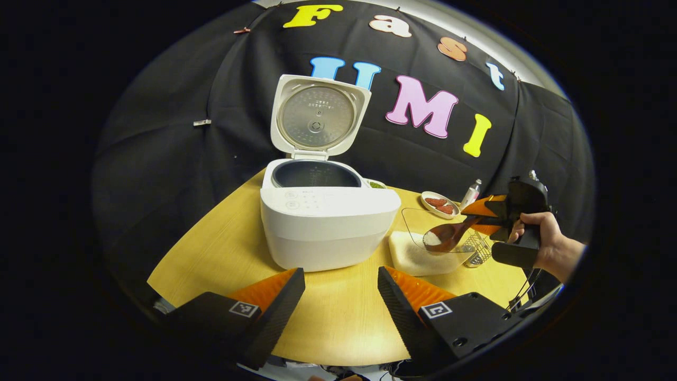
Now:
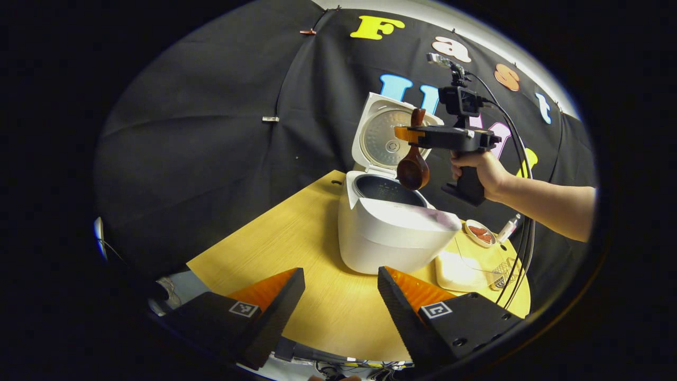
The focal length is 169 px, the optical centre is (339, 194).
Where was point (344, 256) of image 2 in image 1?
[273, 256]
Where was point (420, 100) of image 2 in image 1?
[354, 77]
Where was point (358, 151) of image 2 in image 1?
[278, 137]
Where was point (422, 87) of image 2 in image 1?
[355, 64]
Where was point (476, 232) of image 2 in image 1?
[435, 204]
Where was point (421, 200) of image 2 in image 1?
[356, 180]
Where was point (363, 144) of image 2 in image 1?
[283, 129]
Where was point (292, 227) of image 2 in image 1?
[225, 232]
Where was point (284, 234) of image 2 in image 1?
[217, 240]
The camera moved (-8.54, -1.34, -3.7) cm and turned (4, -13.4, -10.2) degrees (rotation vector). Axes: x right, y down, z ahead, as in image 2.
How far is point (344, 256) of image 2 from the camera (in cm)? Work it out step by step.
Match in image 1: (273, 256)
Lens distortion: too large to triangulate
Estimated depth ≈ 31.6 cm
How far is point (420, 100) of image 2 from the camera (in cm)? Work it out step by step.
Match in image 1: (354, 77)
Lens distortion: too large to triangulate
Estimated depth ≈ 63.1 cm
